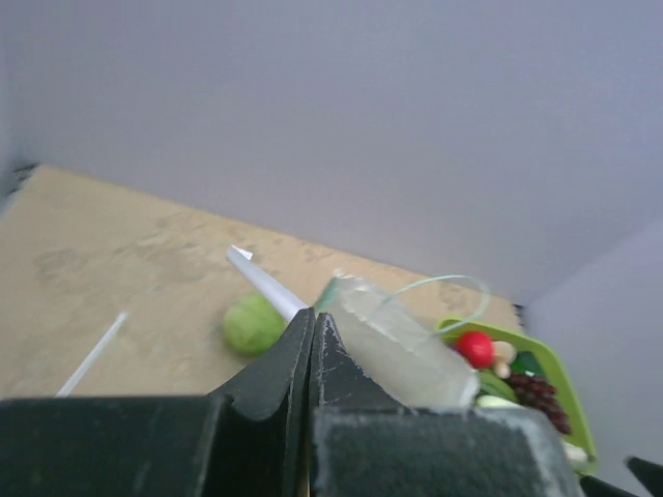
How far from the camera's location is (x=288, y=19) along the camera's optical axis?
0.543 meters

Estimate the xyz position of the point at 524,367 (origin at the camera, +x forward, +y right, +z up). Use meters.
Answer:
(0.859, 0.399, -0.247)

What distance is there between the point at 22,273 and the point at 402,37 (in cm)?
64.4

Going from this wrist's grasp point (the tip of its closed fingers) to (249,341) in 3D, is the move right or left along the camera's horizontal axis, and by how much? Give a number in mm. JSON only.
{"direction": "left", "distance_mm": 125}

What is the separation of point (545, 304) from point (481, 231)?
35.1cm

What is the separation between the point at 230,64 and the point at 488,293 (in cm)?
81.8

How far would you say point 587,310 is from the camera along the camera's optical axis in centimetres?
94.7

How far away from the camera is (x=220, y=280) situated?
72.0 centimetres

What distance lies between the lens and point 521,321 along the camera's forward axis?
1.092 metres

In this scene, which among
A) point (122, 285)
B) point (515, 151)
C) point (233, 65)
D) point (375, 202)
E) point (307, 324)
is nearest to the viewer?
point (307, 324)

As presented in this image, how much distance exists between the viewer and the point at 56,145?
676 millimetres

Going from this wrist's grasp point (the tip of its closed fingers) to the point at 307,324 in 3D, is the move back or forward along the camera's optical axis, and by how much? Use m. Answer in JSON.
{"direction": "back", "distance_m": 0.024}

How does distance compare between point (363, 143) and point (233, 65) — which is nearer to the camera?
point (233, 65)

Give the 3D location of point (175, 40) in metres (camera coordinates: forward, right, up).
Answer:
(0.559, -0.227, 0.295)

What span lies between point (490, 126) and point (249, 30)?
413 millimetres

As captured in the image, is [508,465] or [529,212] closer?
[508,465]

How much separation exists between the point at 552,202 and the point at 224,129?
0.652m

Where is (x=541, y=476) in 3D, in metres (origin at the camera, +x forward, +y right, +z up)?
(0.030, 0.015, -0.017)

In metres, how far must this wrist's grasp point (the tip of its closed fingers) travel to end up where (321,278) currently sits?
0.682

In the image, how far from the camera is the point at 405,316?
1.648ft

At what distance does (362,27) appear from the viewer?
0.554 m

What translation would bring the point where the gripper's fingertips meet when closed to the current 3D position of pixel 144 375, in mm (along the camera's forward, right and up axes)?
(424, -268, -152)

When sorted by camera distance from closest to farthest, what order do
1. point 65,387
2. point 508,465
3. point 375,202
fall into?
point 508,465 < point 65,387 < point 375,202

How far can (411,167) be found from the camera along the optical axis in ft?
2.423

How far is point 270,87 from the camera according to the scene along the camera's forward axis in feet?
2.017

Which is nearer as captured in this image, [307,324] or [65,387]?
[307,324]

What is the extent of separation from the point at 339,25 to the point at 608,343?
2.797ft
